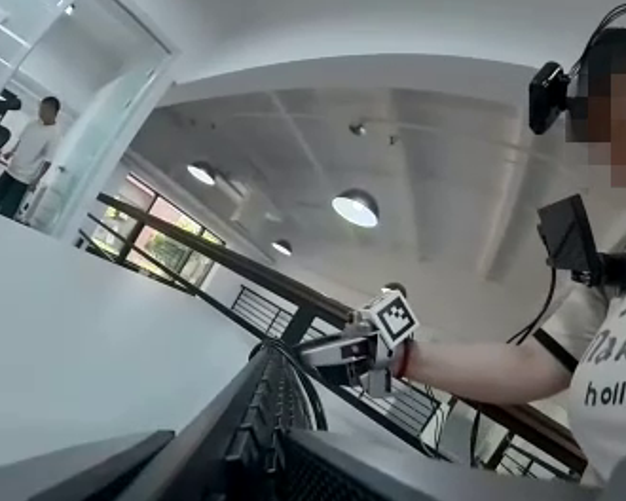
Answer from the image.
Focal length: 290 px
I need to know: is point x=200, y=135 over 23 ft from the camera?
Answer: no
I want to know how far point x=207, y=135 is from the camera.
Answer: From the viewpoint of this photo, point x=207, y=135 is 17.1 ft away.
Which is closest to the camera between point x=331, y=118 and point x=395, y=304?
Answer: Weighing point x=331, y=118 against point x=395, y=304 for camera distance, the nearer is point x=395, y=304.
